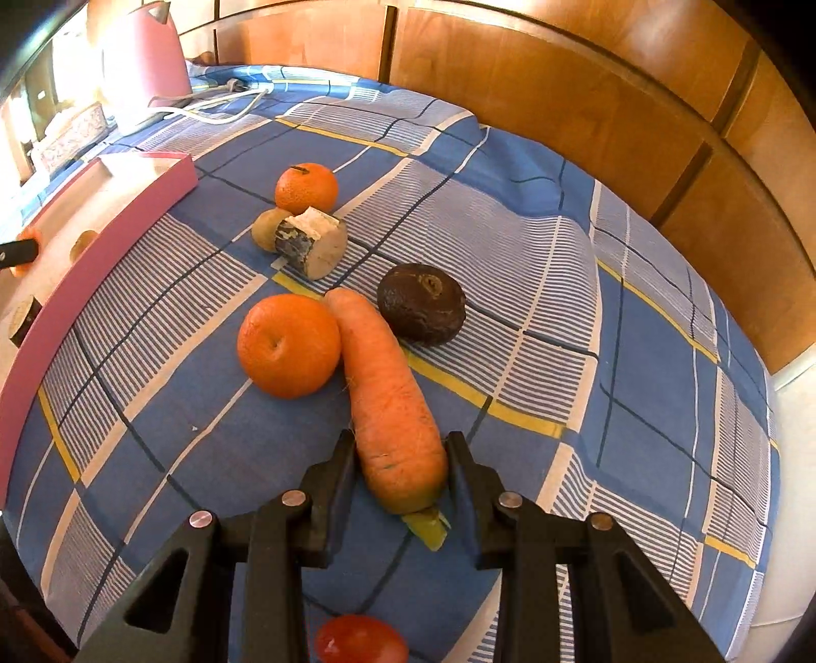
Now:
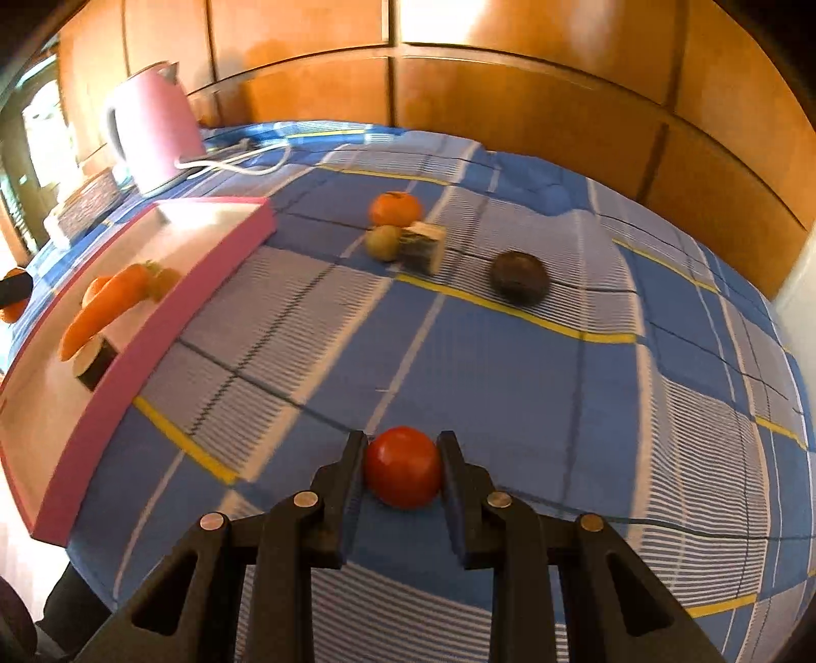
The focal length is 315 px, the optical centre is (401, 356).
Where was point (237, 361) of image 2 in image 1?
[100, 357]
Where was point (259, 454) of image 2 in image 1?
[94, 462]
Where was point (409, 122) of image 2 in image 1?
[403, 80]
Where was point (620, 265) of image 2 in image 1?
[593, 309]
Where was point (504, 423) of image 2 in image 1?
hidden
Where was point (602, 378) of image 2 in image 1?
hidden
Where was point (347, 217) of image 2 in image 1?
[266, 187]
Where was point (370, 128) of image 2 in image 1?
[357, 81]
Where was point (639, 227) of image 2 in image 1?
[643, 256]
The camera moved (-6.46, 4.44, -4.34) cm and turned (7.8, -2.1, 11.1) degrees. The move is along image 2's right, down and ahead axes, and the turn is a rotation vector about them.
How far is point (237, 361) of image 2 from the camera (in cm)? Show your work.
In image 1: (100, 357)
Lens distortion: too large to triangulate
Depth ≈ 15.7 cm
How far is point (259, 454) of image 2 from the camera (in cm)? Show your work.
In image 1: (94, 462)
Lens distortion: too large to triangulate
Depth ≈ 12.6 cm
